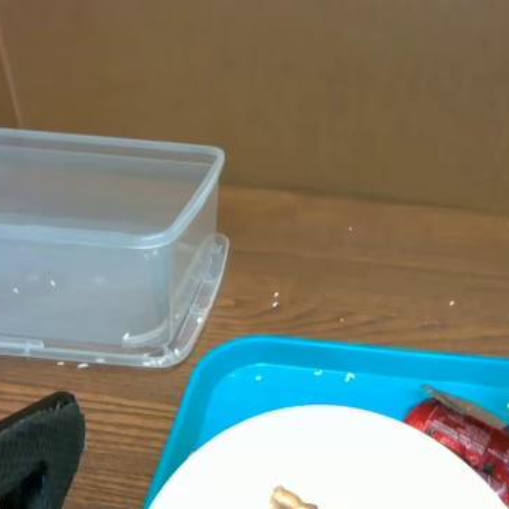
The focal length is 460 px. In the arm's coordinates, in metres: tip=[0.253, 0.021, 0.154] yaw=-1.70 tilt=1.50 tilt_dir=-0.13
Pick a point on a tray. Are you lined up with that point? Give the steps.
Tray: pixel (263, 373)
Going straight down, the gripper lands: below the picture
Gap right in the picture: about -0.016 m
Gap up in the picture: about 0.176 m
Picture right, in the arm's axes = (cos(yaw), sin(yaw)) = (cos(-1.70), sin(-1.70)) = (-0.129, -0.992)
Picture up, in the arm's axes = (-sin(yaw), cos(yaw)) = (0.992, -0.129)
Move = gap right * picture right + gap up * picture up = -0.016 * (-0.129, -0.992) + 0.176 * (0.992, -0.129) = (0.177, -0.007) m
Target = tip + move = (0.253, 0.021) + (0.177, -0.007) = (0.430, 0.014) m
Distance to move = sqrt(0.177^2 + (-0.007)^2) = 0.177 m
Lined up (within 0.02 m)? 0.177 >= 0.02, so no
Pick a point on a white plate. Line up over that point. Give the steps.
White plate: pixel (338, 453)
Going straight down, the gripper lands: below the picture
Gap right in the picture: about 0.033 m
Gap up in the picture: about 0.104 m
Picture right, in the arm's axes = (cos(yaw), sin(yaw)) = (cos(-1.70), sin(-1.70)) = (-0.129, -0.992)
Picture up, in the arm's axes = (-sin(yaw), cos(yaw)) = (0.992, -0.129)
Move = gap right * picture right + gap up * picture up = 0.033 * (-0.129, -0.992) + 0.104 * (0.992, -0.129) = (0.099, -0.046) m
Target = tip + move = (0.253, 0.021) + (0.099, -0.046) = (0.352, -0.025) m
Distance to move = sqrt(0.099^2 + (-0.046)^2) = 0.109 m
Lined up already (within 0.02 m)? 0.109 >= 0.02, so no
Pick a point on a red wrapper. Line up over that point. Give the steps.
Red wrapper: pixel (480, 443)
Going straight down, the gripper lands: below the picture
Gap right in the picture: about 0.118 m
Gap up in the picture: about 0.115 m
Picture right, in the arm's axes = (cos(yaw), sin(yaw)) = (cos(-1.70), sin(-1.70)) = (-0.129, -0.992)
Picture up, in the arm's axes = (-sin(yaw), cos(yaw)) = (0.992, -0.129)
Move = gap right * picture right + gap up * picture up = 0.118 * (-0.129, -0.992) + 0.115 * (0.992, -0.129) = (0.099, -0.132) m
Target = tip + move = (0.253, 0.021) + (0.099, -0.132) = (0.352, -0.111) m
Distance to move = sqrt(0.099^2 + (-0.132)^2) = 0.165 m
Lined up already (within 0.02 m)? 0.165 >= 0.02, so no
